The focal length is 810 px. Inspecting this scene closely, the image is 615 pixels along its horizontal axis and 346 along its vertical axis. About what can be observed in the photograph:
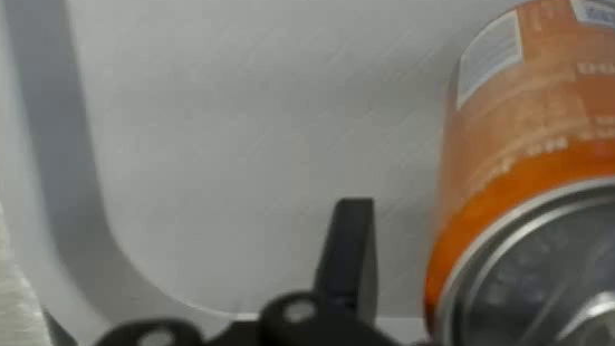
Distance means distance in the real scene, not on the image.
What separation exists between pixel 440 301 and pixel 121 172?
13.9 centimetres

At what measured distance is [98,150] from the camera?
0.23 meters

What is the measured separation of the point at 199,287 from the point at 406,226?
2.56 inches

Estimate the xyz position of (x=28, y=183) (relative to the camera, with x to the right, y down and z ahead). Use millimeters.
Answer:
(-71, 2, 227)

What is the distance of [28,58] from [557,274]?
0.15 meters

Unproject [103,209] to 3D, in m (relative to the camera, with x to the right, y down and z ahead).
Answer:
(-0.056, 0.010, 0.242)

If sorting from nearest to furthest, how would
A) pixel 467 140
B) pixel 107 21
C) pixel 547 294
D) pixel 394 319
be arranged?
pixel 547 294
pixel 467 140
pixel 107 21
pixel 394 319

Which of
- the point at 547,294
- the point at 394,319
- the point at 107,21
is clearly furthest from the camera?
the point at 394,319

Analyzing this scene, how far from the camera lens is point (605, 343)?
113 millimetres

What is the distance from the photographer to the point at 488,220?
0.11 meters

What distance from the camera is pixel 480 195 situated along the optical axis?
4.61 inches

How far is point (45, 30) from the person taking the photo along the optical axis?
0.22 m

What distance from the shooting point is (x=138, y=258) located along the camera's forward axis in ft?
0.81

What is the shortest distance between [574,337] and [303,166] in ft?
0.40

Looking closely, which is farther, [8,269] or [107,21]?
[8,269]

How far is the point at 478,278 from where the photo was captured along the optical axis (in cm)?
11.5

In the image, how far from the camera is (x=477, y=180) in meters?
0.12

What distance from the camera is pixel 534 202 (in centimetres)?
10.9

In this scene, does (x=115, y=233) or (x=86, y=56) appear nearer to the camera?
(x=86, y=56)

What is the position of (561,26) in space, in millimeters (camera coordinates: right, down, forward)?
(54, -32, 168)

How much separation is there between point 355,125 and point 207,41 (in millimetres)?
44

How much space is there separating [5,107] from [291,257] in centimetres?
8.4
